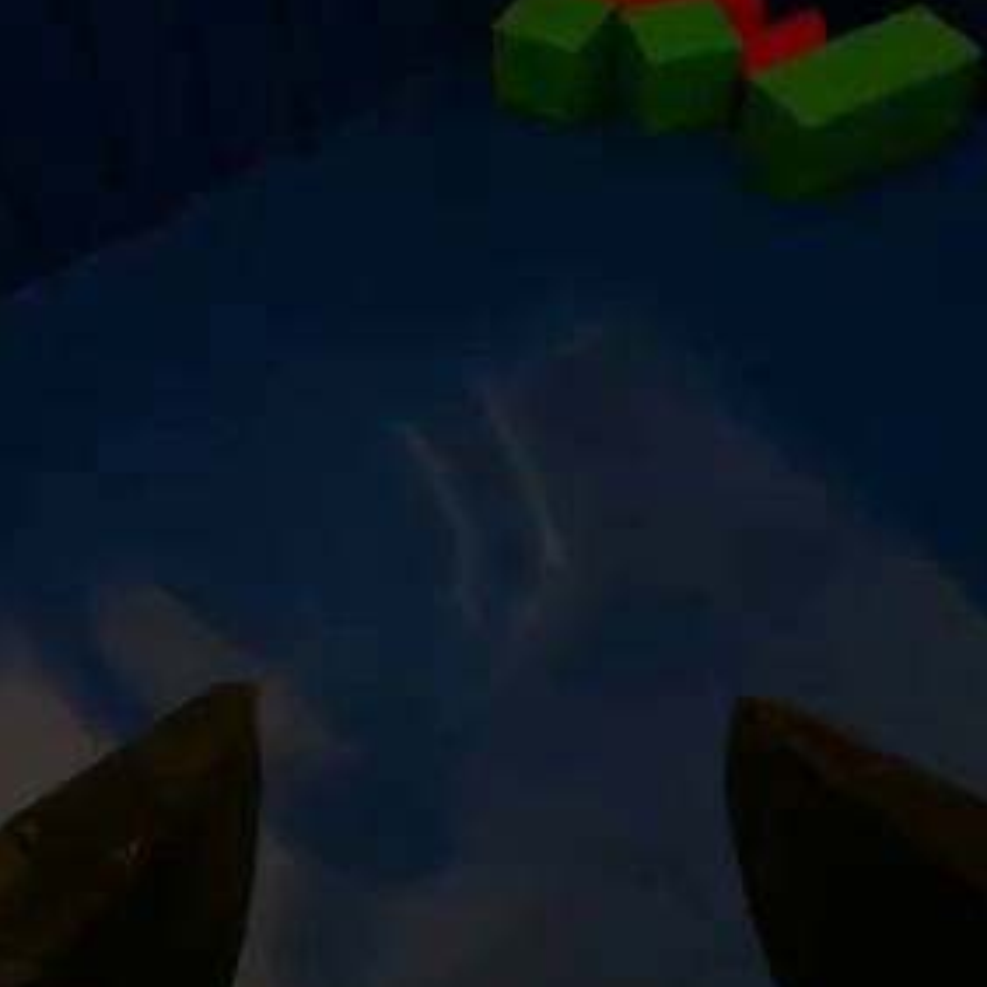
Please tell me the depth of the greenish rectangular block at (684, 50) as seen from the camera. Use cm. approximately 34.5 centimeters
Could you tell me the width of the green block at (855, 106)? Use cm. approximately 4.1 centimeters
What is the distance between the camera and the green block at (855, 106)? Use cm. approximately 32.4 centimeters
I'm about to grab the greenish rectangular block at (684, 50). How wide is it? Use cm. approximately 3.4 centimeters
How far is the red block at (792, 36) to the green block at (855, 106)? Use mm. approximately 49 millimeters
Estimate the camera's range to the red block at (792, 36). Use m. approximately 0.358 meters
